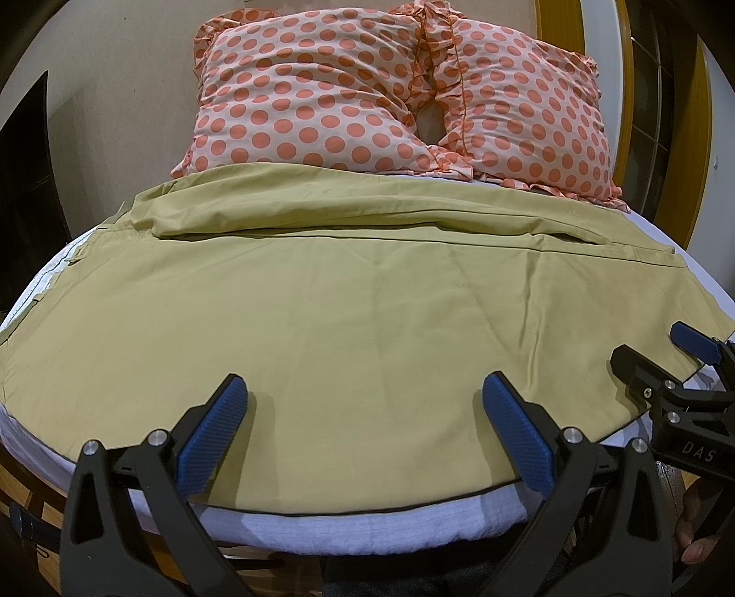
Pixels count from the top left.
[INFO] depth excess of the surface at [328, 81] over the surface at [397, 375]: 24.8cm
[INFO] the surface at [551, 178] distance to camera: 38.7cm
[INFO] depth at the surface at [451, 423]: 10.0cm
